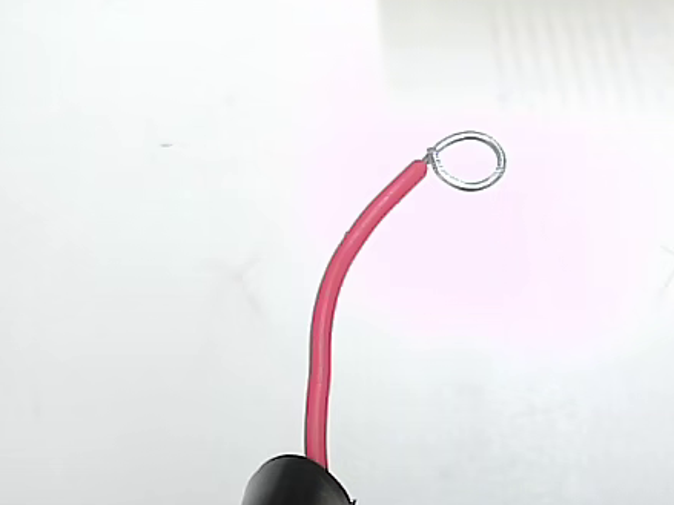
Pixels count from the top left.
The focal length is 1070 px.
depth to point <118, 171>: 27 centimeters.
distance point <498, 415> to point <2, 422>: 12 centimeters.
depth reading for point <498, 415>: 24 centimeters.
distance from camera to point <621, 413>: 24 centimeters.
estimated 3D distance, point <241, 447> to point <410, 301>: 5 centimeters.
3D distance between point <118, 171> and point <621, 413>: 14 centimeters.
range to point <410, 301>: 25 centimeters.
